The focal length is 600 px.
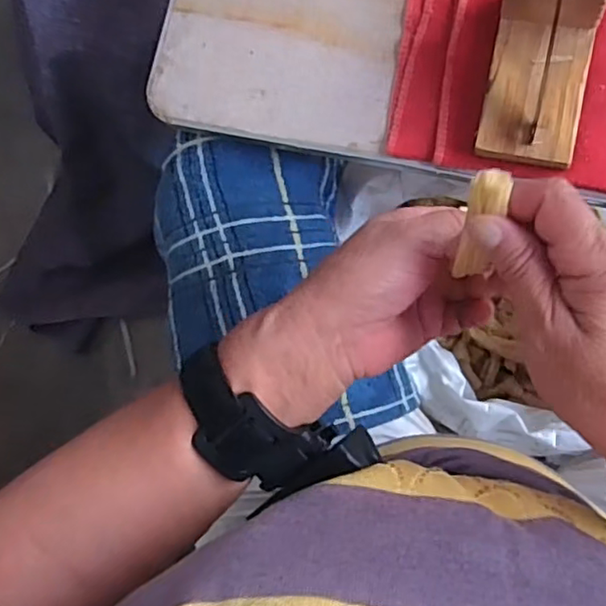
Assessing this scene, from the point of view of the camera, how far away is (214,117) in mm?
437

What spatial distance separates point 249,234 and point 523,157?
0.200 metres

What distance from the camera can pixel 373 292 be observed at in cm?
27.8

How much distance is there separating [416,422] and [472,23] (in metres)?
0.305

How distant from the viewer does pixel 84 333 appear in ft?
3.337

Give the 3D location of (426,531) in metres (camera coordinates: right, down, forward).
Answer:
(0.053, 0.093, 0.245)

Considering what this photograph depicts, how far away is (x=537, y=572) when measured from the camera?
8.93 inches

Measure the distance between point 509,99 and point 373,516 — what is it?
260 mm

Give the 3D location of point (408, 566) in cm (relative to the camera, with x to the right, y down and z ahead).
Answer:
(4.1, 9.6, 21.9)

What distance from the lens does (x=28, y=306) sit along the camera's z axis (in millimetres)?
1025

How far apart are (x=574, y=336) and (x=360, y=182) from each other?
0.334 m

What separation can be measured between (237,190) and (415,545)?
291mm

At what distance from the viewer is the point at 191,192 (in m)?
0.451

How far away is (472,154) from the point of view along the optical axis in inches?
14.62

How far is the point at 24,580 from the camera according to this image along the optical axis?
289 mm

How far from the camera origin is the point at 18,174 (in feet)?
3.560

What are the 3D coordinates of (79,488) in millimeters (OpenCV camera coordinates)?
(-91, 79, 287)
